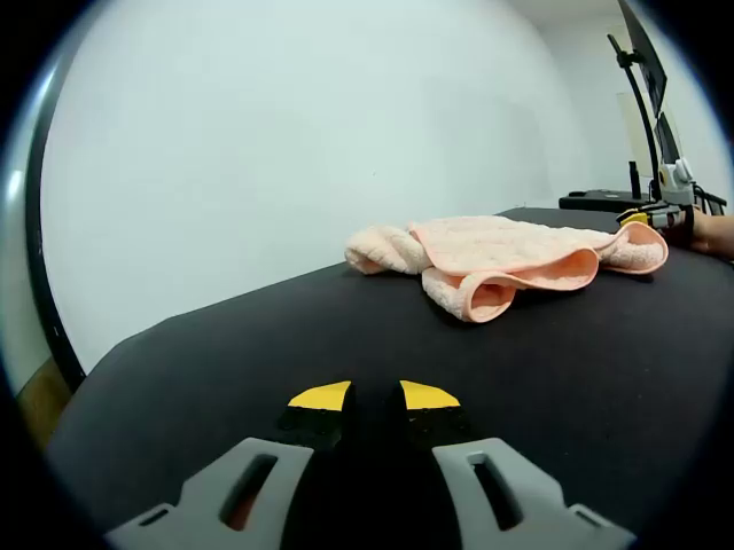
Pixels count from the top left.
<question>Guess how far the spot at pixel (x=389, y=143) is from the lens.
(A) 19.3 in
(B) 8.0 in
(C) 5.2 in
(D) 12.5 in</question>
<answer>A</answer>
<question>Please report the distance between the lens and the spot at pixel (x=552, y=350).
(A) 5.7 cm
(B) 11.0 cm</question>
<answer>B</answer>
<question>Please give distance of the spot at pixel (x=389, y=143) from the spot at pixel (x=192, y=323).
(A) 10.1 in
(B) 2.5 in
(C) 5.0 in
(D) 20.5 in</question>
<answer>D</answer>
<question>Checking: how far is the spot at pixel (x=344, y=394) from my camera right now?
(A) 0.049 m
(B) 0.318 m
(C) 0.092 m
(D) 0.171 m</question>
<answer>C</answer>
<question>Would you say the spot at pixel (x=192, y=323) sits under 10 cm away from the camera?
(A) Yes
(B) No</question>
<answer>B</answer>
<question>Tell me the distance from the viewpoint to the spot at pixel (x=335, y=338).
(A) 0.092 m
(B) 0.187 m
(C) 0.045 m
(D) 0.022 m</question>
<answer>B</answer>
